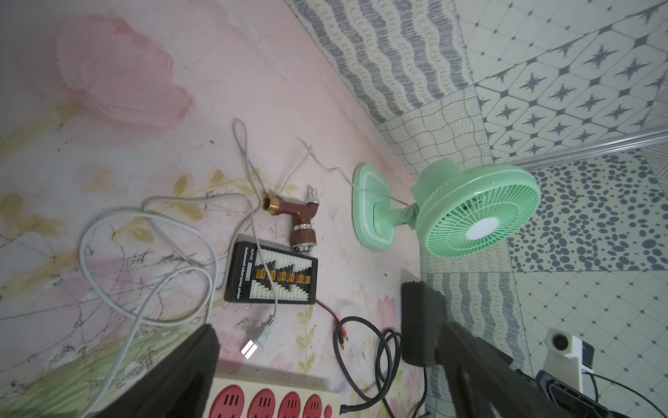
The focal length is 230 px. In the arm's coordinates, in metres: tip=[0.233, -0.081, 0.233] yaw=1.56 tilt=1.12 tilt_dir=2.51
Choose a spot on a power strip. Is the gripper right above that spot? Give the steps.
Power strip: at (240, 398)
Spot straight below the gripper: (153, 313)
Error right in the picture ≈ 0.089 m
Error up in the picture ≈ -0.081 m
Picture right, in the arm's axes = (cos(yaw), sin(yaw)) = (cos(1.56), sin(1.56)) = (0.011, 1.000)
Picture up, in the arm's axes = (-sin(yaw), cos(yaw)) = (-1.000, 0.011)
Move = error right · picture right + error up · picture up = 0.089 · (0.011, 1.000) + (-0.081) · (-1.000, 0.011) = (0.082, 0.088) m
New position = tip + move = (0.233, -0.081) + (0.082, 0.088) = (0.315, 0.007) m
Length of the move = √(0.082² + 0.088²) = 0.120 m
Lined up (within 0.02 m)? 0.120 ≥ 0.02, so no
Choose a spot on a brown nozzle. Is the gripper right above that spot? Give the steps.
Brown nozzle: at (302, 212)
Spot straight below the gripper: (153, 313)
Error right in the picture ≈ 0.168 m
Error up in the picture ≈ 0.132 m
Picture right, in the arm's axes = (cos(yaw), sin(yaw)) = (cos(1.56), sin(1.56)) = (0.011, 1.000)
Picture up, in the arm's axes = (-sin(yaw), cos(yaw)) = (-1.000, 0.011)
Move = error right · picture right + error up · picture up = 0.168 · (0.011, 1.000) + 0.132 · (-1.000, 0.011) = (-0.130, 0.169) m
New position = tip + move = (0.233, -0.081) + (-0.130, 0.169) = (0.103, 0.088) m
Length of the move = √((-0.130)² + 0.169²) = 0.213 m
Lined up (within 0.02 m)? 0.213 ≥ 0.02, so no
